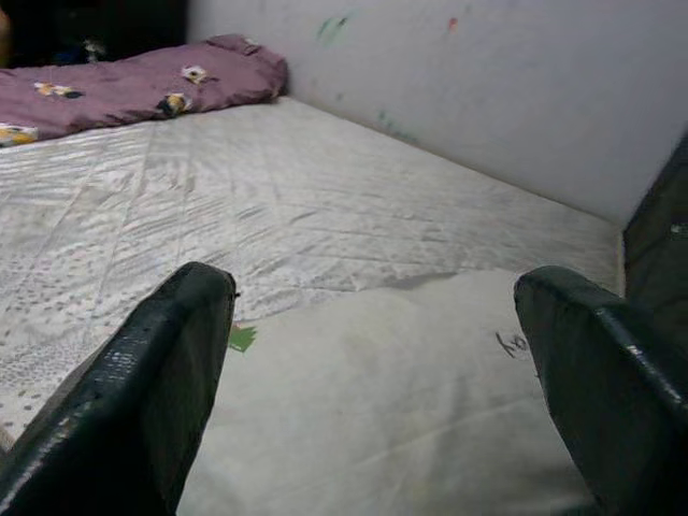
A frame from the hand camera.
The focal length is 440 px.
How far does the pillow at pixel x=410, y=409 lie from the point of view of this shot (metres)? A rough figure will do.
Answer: Around 0.34 metres.
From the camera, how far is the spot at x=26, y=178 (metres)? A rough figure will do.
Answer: The depth is 0.81 metres.
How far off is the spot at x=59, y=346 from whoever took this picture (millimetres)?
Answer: It's about 515 millimetres away.
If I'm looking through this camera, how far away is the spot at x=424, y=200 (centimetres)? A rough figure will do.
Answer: 112 centimetres from the camera.
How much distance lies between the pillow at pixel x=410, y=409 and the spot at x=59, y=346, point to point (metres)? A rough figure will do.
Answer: I'd say 0.42 metres.
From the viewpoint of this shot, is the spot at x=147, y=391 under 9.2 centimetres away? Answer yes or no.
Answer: Yes.
